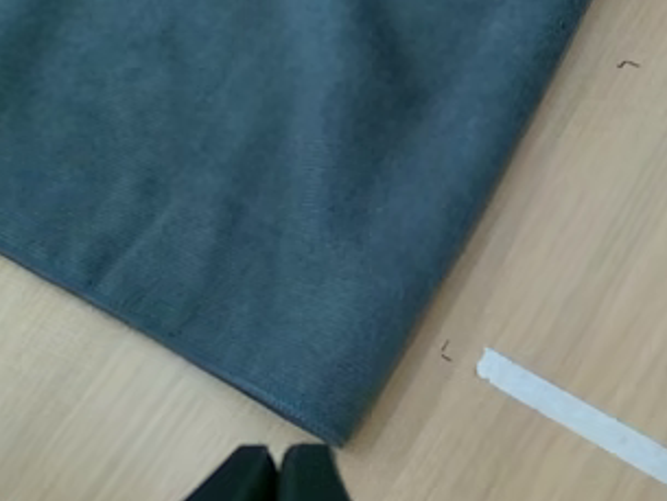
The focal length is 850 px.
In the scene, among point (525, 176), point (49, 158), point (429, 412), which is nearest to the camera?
point (429, 412)

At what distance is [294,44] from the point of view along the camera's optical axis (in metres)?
0.398

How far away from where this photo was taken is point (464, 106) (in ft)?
1.212

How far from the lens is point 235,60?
15.71 inches

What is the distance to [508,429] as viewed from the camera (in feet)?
1.027

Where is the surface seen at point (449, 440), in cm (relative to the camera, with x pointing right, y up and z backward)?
(4.3, -7.1, -31.5)

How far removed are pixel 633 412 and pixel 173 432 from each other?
0.175 meters

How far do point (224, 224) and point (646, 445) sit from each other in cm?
19.0

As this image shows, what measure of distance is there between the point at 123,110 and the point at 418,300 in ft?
0.548

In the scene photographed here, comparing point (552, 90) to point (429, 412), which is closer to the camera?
point (429, 412)

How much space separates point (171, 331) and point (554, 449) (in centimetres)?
15.7

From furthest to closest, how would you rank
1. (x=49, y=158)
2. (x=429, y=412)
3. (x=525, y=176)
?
(x=49, y=158) > (x=525, y=176) > (x=429, y=412)

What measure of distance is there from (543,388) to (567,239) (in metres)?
0.064

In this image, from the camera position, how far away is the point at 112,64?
16.08 inches

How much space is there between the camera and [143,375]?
346 millimetres

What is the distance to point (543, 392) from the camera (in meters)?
0.317

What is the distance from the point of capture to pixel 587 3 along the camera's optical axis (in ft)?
1.261

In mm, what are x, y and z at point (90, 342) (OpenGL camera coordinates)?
(-100, -38, -356)

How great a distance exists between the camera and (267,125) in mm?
381

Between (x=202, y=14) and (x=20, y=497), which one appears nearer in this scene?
(x=20, y=497)

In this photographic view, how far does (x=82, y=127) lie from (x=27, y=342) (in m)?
0.102

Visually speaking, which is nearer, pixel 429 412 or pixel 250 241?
pixel 429 412

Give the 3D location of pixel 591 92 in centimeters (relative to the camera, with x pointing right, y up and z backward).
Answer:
(11.4, 7.0, -36.8)
